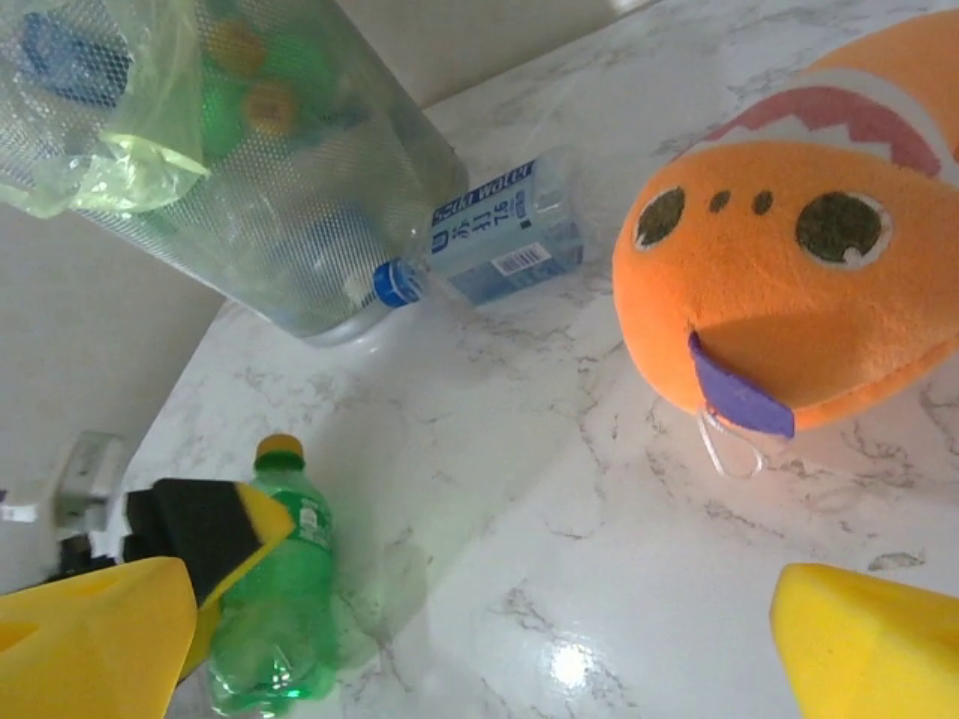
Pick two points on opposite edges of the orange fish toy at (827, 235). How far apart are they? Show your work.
True size ≈ 10.3 cm
Opposite edges: (745, 111), (921, 375)
Size in the image = √((921 - 745)² + (375 - 111)²) = 317 px
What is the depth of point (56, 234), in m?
0.65
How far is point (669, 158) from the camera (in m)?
0.35
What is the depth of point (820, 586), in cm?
8.2
